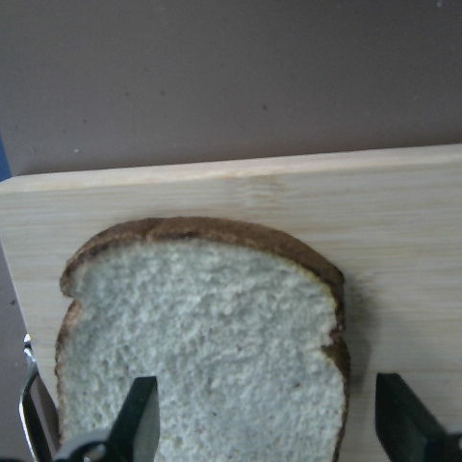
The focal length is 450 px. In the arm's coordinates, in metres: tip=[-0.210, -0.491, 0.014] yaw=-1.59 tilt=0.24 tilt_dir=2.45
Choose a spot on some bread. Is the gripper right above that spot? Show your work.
Bread: pixel (224, 308)
Going straight down, the gripper lands at: (264, 392)
Error right in the picture ~ -0.011 m
Error up in the picture ~ 0.040 m
Picture right, in the arm's axes = (cos(yaw), sin(yaw)) = (cos(-1.59), sin(-1.59)) = (-0.019, -1.000)
Picture up, in the arm's axes = (-sin(yaw), cos(yaw)) = (1.000, -0.019)
Move = error right * picture right + error up * picture up = -0.011 * (-0.019, -1.000) + 0.040 * (1.000, -0.019) = (0.040, 0.010) m
New position = tip + move = (-0.210, -0.491) + (0.040, 0.010) = (-0.170, -0.481) m
Length of the move = sqrt(0.040**2 + 0.010**2) = 0.041 m
Lined up (within 0.02 m)? 0.041 >= 0.02, so no
